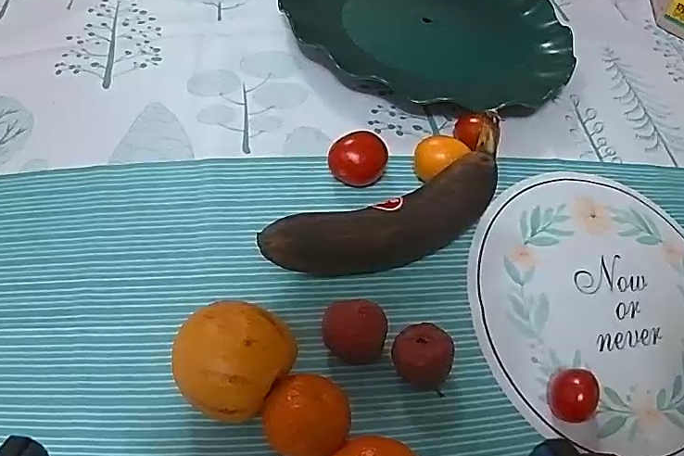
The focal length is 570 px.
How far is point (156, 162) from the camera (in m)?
0.34
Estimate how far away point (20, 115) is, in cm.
36.2
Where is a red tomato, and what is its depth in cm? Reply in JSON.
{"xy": [359, 158], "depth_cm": 31.8}
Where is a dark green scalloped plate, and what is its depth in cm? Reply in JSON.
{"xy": [411, 19], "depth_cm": 41.7}
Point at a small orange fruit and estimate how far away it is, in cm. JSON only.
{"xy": [308, 413], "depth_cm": 23.4}
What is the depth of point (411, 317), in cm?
29.5
